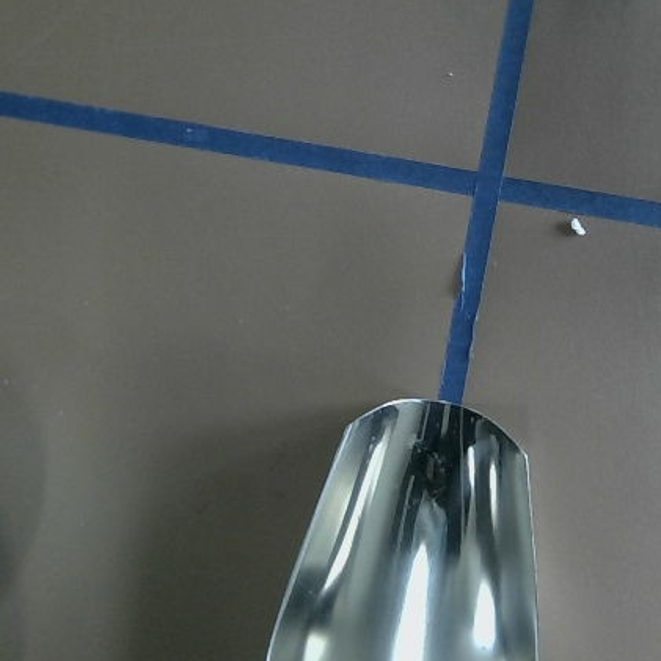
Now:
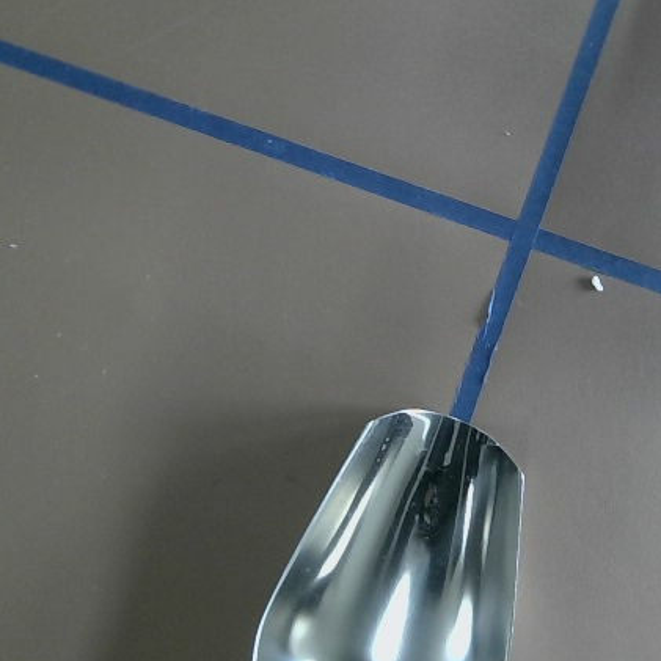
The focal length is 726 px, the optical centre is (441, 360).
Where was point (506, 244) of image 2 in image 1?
[469, 199]
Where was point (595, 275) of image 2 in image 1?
[574, 218]
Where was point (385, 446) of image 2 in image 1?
[372, 445]
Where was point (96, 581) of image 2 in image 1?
[96, 633]
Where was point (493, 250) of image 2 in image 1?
[457, 209]
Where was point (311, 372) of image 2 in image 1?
[281, 377]
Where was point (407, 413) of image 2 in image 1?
[391, 405]
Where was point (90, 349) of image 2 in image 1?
[41, 391]
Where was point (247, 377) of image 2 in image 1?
[213, 394]
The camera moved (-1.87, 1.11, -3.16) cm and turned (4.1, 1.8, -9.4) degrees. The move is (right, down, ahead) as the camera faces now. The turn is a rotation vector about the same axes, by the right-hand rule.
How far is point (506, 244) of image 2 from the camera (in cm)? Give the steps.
In image 1: (469, 199)
Lens distortion: small
Corrected for the turn = (469, 199) rotated by (-4.1, -1.8, 9.4) degrees = (467, 257)
Parallax in x = 467 − 506 = -39 px
Pixels from centre = 467 − 441 = 26 px
Depth = (focal length × move right − pixels from centre × move ahead) ÷ parallax = (726 × (-1.87) − 26 × (-3.16)) ÷ (-39) = (-1357.62 − (-82.16)) ÷ (-39) = -1275.46 ÷ (-39) = 32.7 cm
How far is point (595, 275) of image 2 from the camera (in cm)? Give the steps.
In image 1: (574, 218)
Lens distortion: small
Corrected for the turn = (574, 218) rotated by (-4.1, -1.8, 9.4) degrees = (566, 293)
Parallax in x = 566 − 595 = -29 px
Pixels from centre = 566 − 441 = 125 px
Depth = (focal length × move right − pixels from centre × move ahead) ÷ parallax = (726 × (-1.87) − 125 × (-3.16)) ÷ (-29) = (-1357.62 − (-395)) ÷ (-29) = -962.62 ÷ (-29) = 33.2 cm
